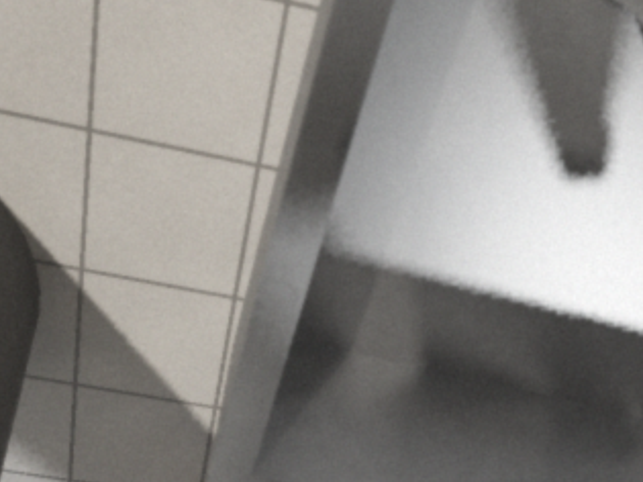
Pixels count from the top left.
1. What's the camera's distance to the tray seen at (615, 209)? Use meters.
0.137
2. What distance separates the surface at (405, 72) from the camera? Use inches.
5.0
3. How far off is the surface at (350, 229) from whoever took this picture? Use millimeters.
141
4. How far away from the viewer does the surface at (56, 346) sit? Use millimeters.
159
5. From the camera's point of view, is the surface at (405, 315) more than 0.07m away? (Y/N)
Y.
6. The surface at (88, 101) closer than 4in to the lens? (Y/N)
N.
